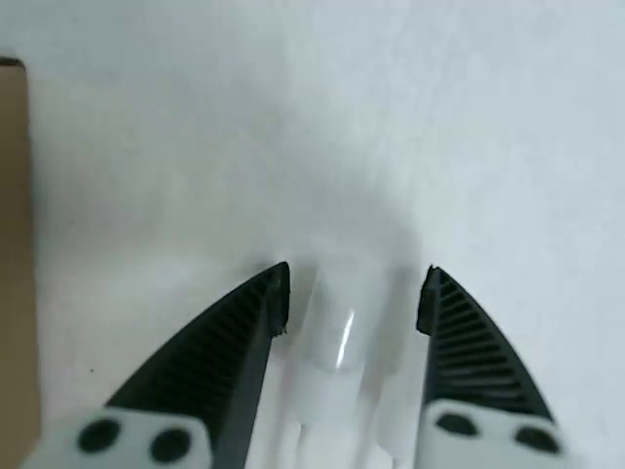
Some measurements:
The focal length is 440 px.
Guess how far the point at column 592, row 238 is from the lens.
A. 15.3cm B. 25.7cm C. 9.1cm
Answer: A
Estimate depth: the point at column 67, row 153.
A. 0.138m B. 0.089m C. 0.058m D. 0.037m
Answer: A
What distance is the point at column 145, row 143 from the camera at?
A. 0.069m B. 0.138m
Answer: B
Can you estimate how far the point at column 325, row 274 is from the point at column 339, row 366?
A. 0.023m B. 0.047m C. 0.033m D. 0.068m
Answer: C
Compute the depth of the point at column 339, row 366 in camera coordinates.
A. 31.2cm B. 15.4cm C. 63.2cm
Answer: B
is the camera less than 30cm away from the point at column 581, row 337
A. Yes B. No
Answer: A
